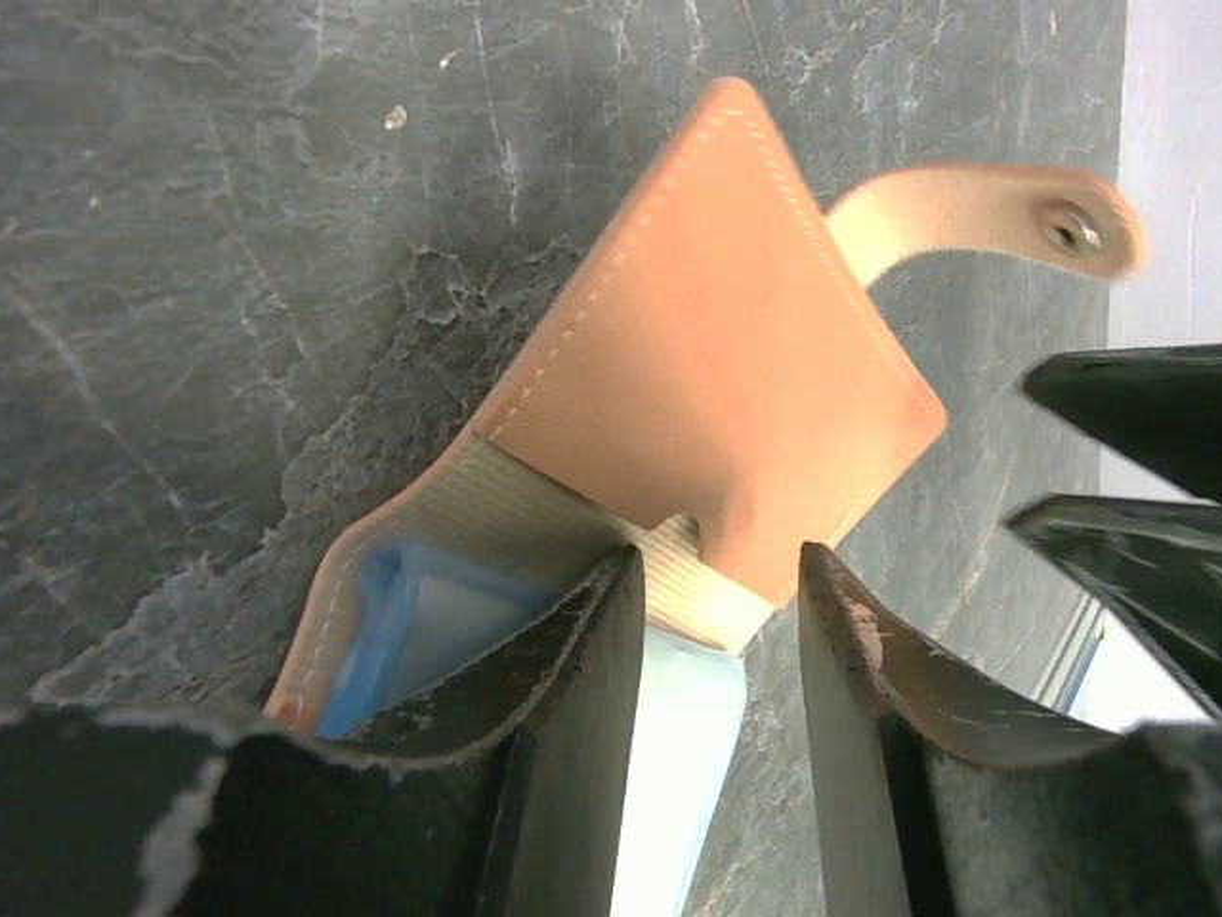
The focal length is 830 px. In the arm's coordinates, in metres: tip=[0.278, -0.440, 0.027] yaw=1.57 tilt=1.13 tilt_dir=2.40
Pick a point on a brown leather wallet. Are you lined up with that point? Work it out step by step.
Brown leather wallet: at (709, 415)
Spot straight below the gripper: (693, 560)
Offset right in the picture ≈ -0.008 m
Offset up in the picture ≈ 0.028 m
Picture right, in the arm's axes = (cos(yaw), sin(yaw)) = (cos(1.57), sin(1.57)) = (0.001, 1.000)
Picture up, in the arm's axes = (-sin(yaw), cos(yaw)) = (-1.000, 0.001)
Move = offset right × picture right + offset up × picture up = -0.008 × (0.001, 1.000) + 0.028 × (-1.000, 0.001) = (-0.028, -0.008) m
Target = tip + move = (0.278, -0.440) + (-0.028, -0.008) = (0.250, -0.448) m
Length of the move = √((-0.028)² + (-0.008)²) = 0.029 m
Lined up (within 0.02 m)? 0.029 ≥ 0.02, so no
